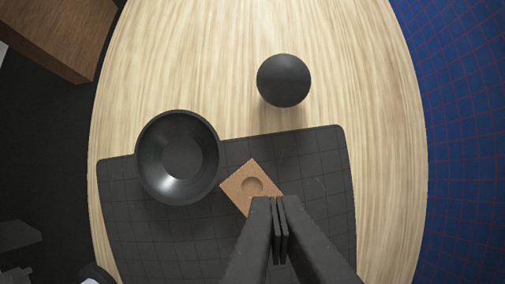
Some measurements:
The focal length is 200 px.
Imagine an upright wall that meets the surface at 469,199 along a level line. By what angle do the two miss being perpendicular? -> 90°.
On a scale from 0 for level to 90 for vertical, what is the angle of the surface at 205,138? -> 44°.
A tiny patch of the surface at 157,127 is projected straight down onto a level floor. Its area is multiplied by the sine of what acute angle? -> 40°.
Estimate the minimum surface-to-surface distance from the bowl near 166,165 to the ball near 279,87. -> 0.07m.
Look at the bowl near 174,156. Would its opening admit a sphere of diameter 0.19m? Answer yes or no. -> No.
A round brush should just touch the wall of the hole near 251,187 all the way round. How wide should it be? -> 0.02m.
